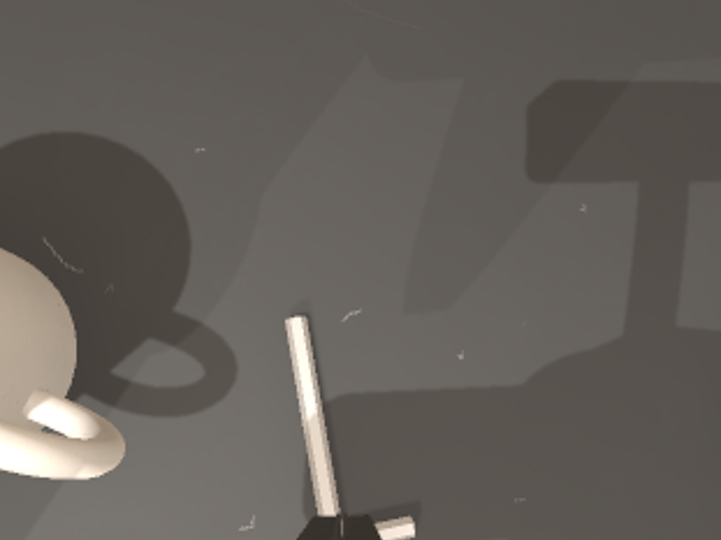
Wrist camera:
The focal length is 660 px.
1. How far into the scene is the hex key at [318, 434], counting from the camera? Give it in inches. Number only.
9.2
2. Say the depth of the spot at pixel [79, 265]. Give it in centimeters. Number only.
24.2
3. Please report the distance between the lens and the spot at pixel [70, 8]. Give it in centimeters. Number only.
25.9
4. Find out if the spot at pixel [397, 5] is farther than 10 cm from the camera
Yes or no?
yes
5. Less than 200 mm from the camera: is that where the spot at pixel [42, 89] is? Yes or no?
no
